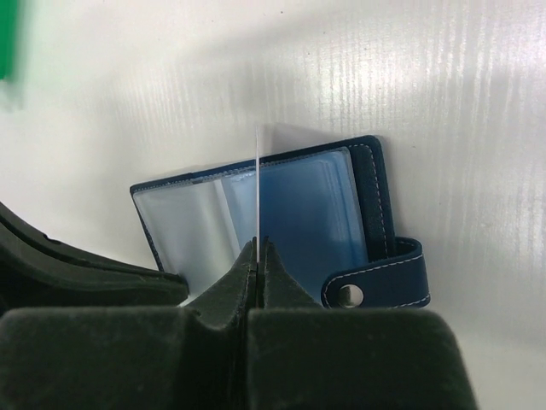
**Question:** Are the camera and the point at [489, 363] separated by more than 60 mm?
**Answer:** Yep.

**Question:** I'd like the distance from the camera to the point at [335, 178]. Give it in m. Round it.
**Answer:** Roughly 0.14 m from the viewpoint.

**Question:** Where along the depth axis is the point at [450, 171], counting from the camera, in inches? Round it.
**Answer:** I'd say 5 in.

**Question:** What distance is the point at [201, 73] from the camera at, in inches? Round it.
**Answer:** Roughly 7 in from the viewpoint.

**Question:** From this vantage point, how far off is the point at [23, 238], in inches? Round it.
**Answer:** The camera is 6 in from the point at [23, 238].

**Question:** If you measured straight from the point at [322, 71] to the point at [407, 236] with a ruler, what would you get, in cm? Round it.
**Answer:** approx 8 cm

